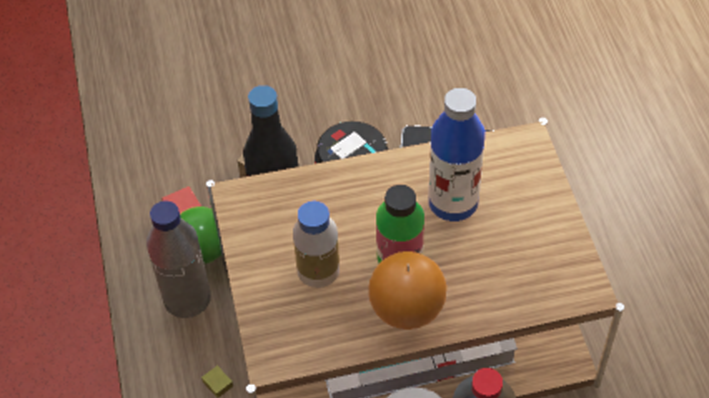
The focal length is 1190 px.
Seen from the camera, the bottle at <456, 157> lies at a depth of 3.8 feet.
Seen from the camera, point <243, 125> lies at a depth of 5.1 feet.
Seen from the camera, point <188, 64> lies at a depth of 5.3 feet.
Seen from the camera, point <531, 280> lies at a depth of 3.9 feet.
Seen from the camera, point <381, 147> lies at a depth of 4.5 feet.
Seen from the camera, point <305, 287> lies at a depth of 3.9 feet.
